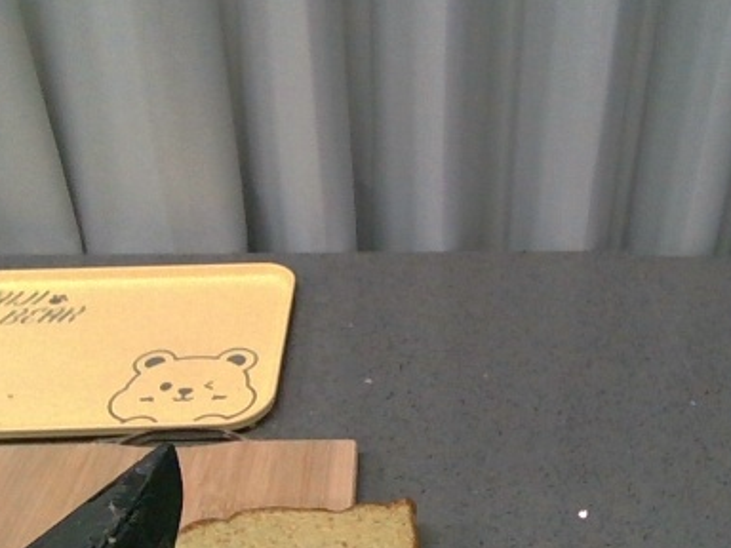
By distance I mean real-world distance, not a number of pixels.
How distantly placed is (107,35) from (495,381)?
1.433 ft

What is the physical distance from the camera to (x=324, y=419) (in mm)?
540

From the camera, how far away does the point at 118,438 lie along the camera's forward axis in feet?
1.724

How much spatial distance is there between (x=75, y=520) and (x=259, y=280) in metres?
0.638

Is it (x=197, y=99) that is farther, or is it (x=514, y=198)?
(x=514, y=198)

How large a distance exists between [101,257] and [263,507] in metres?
0.403

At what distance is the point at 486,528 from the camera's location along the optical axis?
44.4 centimetres

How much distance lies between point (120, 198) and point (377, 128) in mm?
256

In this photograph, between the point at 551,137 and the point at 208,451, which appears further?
the point at 551,137

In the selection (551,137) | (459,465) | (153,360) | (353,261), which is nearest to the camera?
(459,465)

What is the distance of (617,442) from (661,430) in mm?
35

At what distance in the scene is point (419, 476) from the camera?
48.5 centimetres

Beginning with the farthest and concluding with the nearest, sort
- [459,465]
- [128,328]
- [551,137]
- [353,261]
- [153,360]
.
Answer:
1. [353,261]
2. [551,137]
3. [128,328]
4. [153,360]
5. [459,465]

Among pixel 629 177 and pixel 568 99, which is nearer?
pixel 568 99

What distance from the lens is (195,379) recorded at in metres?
0.581

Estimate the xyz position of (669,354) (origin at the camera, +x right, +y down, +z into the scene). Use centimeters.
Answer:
(24.4, 6.5, 59.1)

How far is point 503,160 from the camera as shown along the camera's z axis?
74.6 centimetres

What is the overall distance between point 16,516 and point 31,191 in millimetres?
377

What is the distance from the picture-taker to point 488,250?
30.92 inches

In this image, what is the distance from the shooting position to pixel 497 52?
2.289 ft

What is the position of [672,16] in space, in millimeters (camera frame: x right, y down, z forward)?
(278, -234, 672)

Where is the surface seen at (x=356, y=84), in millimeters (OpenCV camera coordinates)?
(-7, -175, 710)

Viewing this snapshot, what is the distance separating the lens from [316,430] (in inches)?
20.87
